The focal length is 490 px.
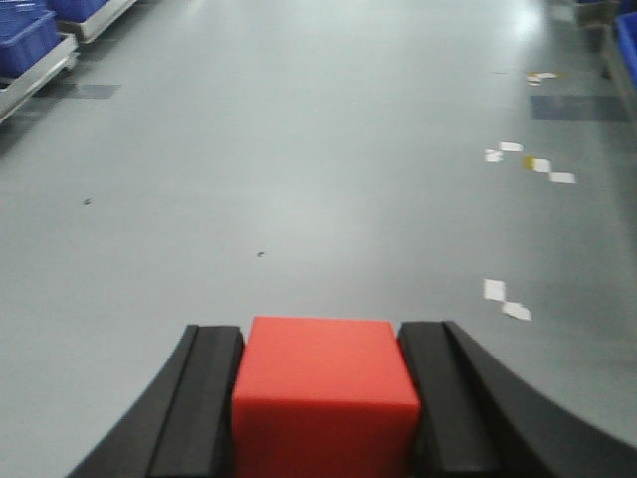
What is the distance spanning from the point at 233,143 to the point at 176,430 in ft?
6.53

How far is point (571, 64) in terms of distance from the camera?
7.691 feet

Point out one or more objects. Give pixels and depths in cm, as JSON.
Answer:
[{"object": "smooth grey floor", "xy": [299, 149], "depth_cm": 186.7}]

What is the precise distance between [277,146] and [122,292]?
789mm

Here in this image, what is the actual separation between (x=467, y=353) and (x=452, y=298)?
1.30 metres

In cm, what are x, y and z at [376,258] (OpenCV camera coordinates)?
(17.1, 10.4, 143.4)

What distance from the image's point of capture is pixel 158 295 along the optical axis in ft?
4.66

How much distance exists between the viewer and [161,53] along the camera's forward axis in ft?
8.96

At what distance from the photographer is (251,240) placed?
1.54m

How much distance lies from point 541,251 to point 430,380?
4.751 feet

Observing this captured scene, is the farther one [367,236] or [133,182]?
[133,182]

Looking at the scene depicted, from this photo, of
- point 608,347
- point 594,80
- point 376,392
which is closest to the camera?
point 376,392

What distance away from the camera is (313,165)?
1.78 meters

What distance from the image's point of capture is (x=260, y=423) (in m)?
0.10

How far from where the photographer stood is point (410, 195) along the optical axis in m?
1.64

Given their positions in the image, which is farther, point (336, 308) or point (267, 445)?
point (336, 308)

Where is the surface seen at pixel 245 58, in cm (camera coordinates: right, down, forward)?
(-38.9, -88.1, 264.8)

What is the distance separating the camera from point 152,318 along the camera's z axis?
136.1 centimetres
